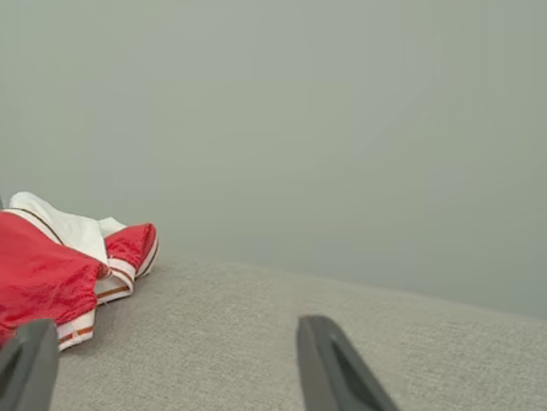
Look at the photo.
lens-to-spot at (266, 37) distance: 732 mm
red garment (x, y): (0, 284)
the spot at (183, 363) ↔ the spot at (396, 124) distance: 425 mm
